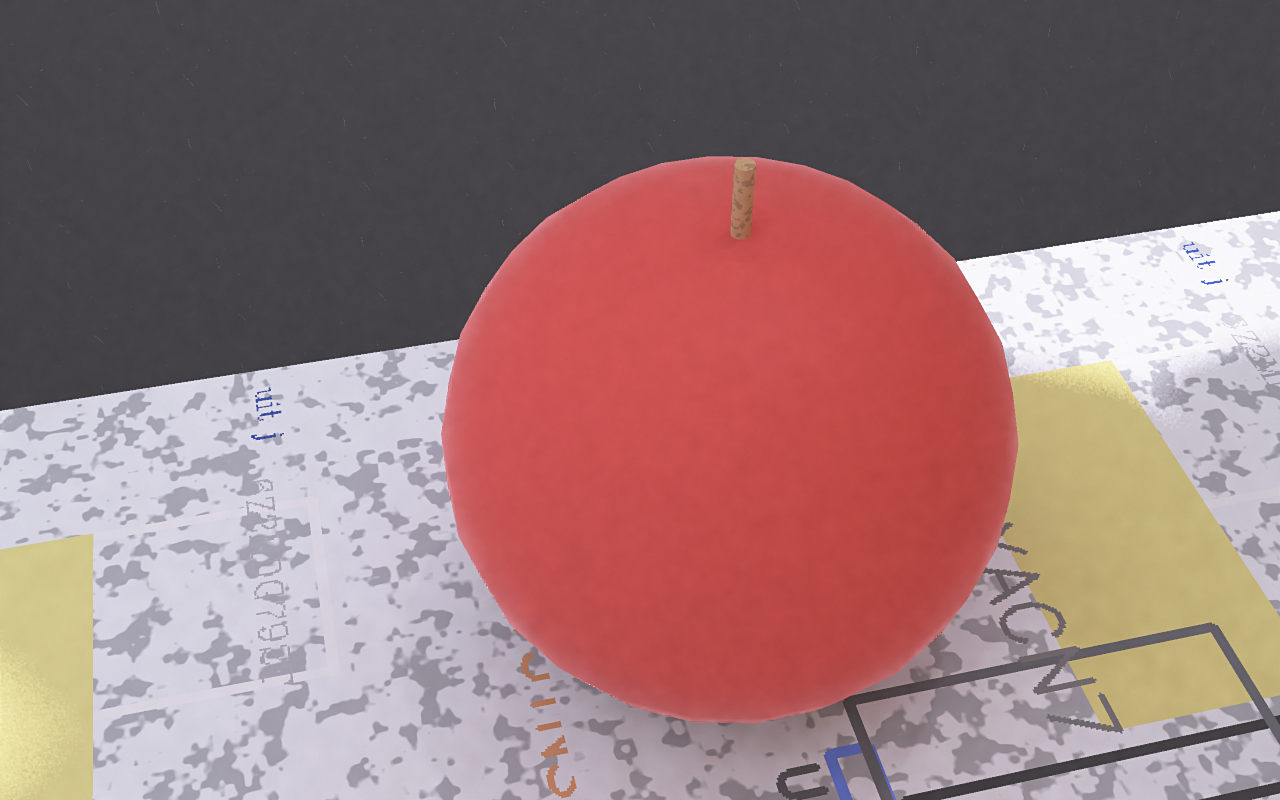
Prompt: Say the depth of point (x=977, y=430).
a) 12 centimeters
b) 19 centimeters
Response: b) 19 centimeters

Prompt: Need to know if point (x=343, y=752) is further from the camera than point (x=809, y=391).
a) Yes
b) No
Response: a) Yes

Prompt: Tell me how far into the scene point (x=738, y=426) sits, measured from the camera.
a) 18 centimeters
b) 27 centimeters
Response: a) 18 centimeters

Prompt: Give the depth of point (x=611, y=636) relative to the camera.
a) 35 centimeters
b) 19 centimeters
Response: b) 19 centimeters

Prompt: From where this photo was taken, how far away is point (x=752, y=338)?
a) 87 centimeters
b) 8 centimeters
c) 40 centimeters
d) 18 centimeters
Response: d) 18 centimeters

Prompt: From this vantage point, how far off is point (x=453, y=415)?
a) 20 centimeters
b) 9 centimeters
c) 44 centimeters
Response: a) 20 centimeters

